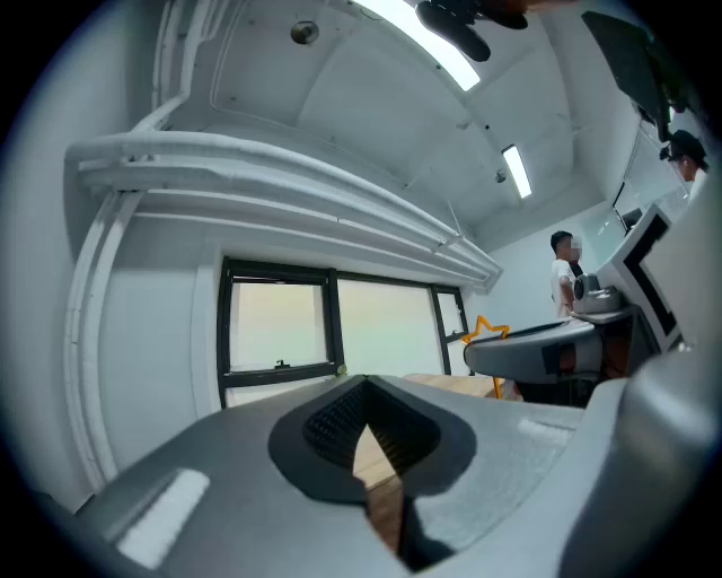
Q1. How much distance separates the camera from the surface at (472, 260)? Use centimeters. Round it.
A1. Close to 225 cm.

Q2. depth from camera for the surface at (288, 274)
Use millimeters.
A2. Roughly 1310 mm from the viewpoint.

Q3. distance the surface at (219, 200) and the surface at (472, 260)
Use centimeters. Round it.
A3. Straight line: 290 cm.

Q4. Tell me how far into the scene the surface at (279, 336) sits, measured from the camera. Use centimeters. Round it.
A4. 119 cm.

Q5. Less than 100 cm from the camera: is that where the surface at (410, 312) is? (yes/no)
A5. no

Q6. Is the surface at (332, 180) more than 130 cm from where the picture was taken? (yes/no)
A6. no

